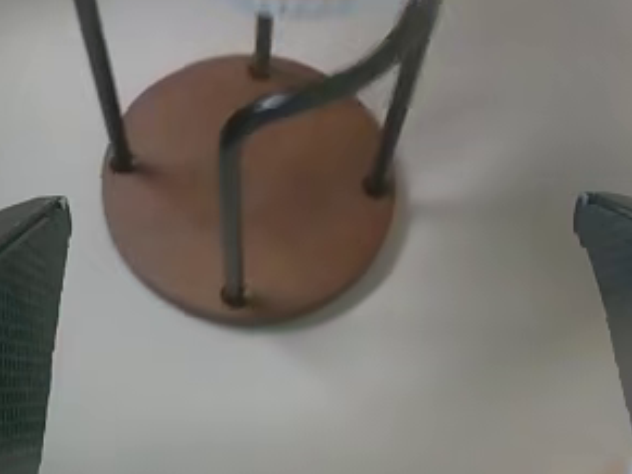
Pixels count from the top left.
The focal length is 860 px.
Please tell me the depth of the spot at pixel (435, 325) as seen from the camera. Approximately 0.300m.
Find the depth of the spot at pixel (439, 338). Approximately 0.298m.
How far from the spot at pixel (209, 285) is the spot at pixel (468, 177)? Approximately 0.104m.
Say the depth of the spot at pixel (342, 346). Approximately 0.294m.
